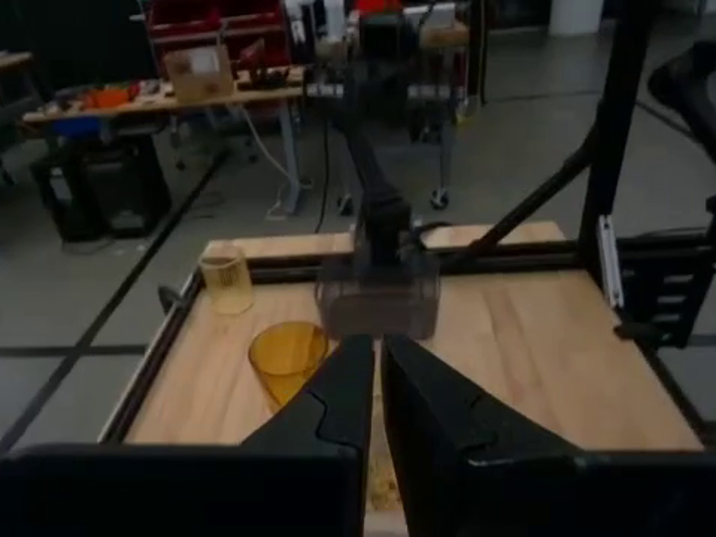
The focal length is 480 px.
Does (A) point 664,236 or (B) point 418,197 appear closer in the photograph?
(A) point 664,236

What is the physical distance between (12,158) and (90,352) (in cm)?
319.0

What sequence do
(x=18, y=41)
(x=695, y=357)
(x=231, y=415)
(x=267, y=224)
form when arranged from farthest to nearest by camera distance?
(x=18, y=41) > (x=267, y=224) > (x=695, y=357) > (x=231, y=415)

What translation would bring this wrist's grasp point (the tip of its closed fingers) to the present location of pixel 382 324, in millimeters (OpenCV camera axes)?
(32, 68, 649)

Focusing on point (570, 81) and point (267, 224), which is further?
point (570, 81)

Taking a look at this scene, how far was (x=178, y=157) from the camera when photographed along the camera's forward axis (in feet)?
14.314

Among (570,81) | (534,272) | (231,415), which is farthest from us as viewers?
(570,81)

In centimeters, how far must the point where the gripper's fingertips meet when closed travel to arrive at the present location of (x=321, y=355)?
45.7

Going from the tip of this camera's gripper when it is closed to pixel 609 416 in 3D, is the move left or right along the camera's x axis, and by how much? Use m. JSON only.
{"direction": "right", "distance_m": 0.313}

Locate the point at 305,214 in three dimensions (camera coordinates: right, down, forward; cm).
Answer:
(-36.1, -36.7, 326.2)

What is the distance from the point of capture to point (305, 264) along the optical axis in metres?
0.966

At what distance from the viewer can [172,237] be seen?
3.108 m

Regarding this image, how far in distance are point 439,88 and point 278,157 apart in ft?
11.924

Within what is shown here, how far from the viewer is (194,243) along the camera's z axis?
9.857 ft

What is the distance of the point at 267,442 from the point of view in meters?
0.060

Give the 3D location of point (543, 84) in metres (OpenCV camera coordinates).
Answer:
(1.929, -1.918, 5.099)

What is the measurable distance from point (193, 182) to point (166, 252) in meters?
1.149

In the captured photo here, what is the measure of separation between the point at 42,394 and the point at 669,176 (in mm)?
3742

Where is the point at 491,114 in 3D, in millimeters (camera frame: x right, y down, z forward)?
(1260, -1462, 4629)

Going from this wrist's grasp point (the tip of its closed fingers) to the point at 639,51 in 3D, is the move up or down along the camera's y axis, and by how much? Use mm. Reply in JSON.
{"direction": "up", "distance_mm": 324}

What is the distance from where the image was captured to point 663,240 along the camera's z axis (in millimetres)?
920

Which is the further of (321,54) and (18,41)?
(18,41)

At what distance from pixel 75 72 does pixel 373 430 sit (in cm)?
492.8

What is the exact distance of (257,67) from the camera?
3.017 meters

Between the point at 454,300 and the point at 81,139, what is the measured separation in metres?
3.224

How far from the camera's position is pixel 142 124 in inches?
131.56

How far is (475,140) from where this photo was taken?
4.035 m
